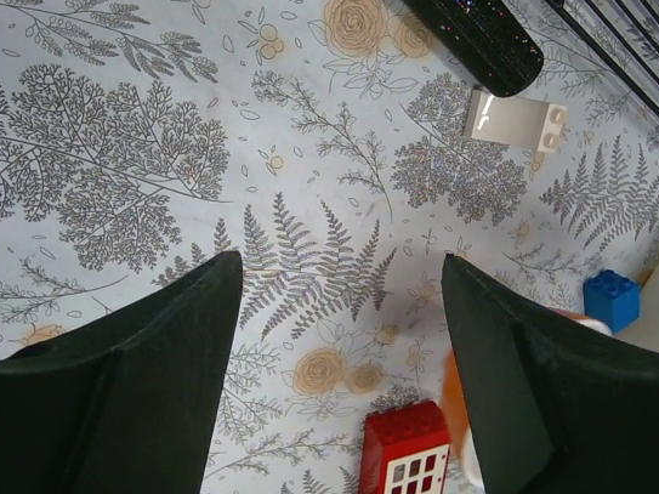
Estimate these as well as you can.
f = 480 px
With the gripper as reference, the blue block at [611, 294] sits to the right.
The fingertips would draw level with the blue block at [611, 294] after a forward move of 12 cm.
